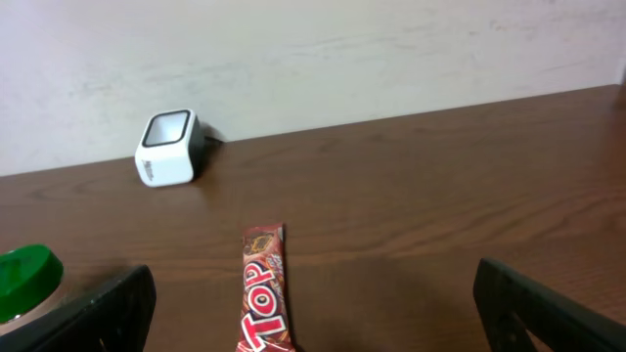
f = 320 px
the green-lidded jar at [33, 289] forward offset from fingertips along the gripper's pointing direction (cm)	11
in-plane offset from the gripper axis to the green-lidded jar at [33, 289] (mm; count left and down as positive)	(+215, +111)
